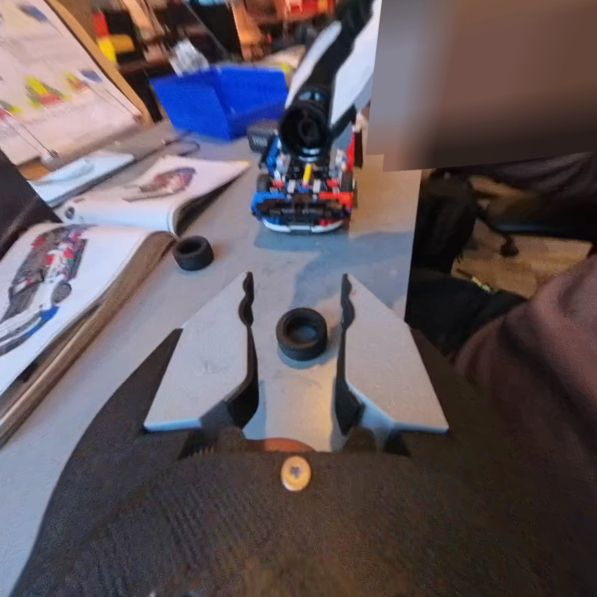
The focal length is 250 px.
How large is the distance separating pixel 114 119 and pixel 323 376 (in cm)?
62.6

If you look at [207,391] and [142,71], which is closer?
[207,391]

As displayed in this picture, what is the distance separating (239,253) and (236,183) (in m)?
0.204

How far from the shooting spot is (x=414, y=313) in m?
0.340

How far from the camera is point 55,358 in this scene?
0.215 metres

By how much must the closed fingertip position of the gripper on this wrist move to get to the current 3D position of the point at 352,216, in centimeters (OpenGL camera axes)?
(7.5, 9.9, -19.7)

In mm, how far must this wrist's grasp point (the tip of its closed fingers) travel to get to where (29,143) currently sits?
519

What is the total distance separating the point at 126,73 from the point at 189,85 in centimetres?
143.5

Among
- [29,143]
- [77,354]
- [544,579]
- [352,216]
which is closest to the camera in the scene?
[544,579]

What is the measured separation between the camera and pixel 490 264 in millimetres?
1187

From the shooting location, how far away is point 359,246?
306 millimetres

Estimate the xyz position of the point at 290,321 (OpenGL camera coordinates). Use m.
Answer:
(-0.007, -0.020, -0.219)

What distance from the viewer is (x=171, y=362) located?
3.10 inches

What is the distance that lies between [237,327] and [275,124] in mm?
550

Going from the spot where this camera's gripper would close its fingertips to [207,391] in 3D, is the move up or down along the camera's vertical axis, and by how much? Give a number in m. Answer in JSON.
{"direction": "down", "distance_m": 0.041}

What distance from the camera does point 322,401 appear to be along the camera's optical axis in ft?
0.623

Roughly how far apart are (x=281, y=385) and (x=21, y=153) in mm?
520

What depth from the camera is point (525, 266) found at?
45.93 inches

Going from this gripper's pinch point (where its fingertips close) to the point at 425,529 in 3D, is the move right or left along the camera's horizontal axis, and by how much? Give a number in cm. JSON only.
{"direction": "right", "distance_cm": 2.2}

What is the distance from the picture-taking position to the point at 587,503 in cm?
11.8

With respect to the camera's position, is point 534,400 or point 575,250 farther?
point 575,250

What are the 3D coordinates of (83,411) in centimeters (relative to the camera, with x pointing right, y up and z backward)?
(-17.1, -9.0, -19.9)

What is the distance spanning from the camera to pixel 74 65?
1.491 ft

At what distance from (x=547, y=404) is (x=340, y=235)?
244 mm

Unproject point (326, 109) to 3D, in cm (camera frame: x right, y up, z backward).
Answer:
(1.4, 9.3, -12.4)

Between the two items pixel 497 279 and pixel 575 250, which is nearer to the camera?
pixel 497 279

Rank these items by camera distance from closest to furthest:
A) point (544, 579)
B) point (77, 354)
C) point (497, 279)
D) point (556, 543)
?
point (544, 579)
point (556, 543)
point (77, 354)
point (497, 279)
